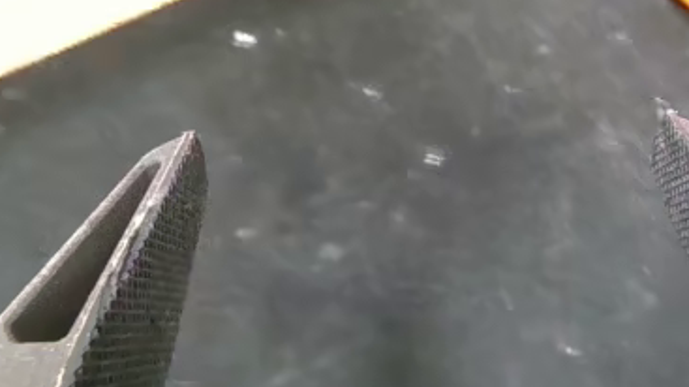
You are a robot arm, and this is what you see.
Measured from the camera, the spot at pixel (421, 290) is 0.229 m away.
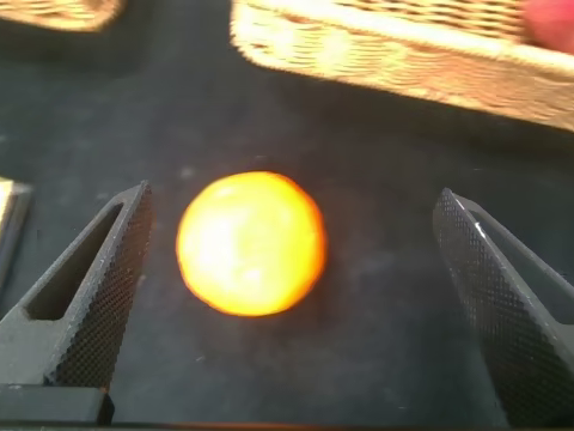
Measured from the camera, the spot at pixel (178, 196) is 0.233 m away.
